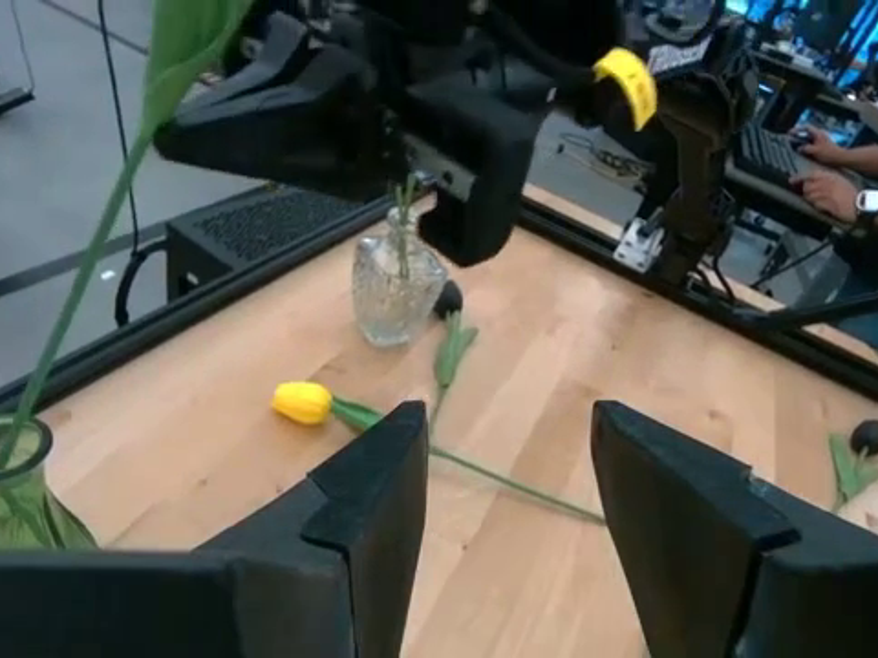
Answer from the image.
Would the green vase sit on the right once the photo is rotated through 180 degrees?
[A] yes
[B] no

[A]

Does the left half of the photo contain less or more of the green vase than the right half?
[A] more
[B] less

[A]

